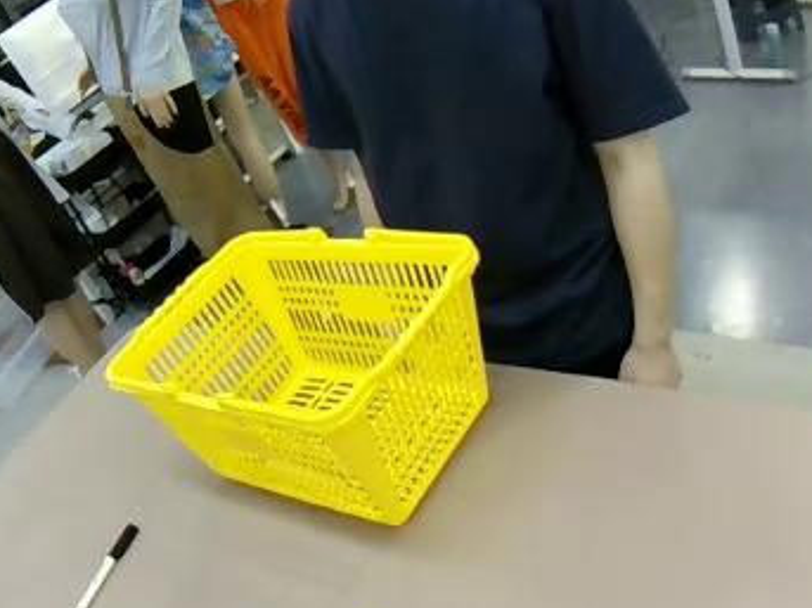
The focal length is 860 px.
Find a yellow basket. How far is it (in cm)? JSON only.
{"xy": [313, 363], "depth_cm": 106.0}
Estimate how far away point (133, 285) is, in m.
3.373
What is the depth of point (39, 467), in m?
1.188
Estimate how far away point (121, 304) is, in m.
3.528
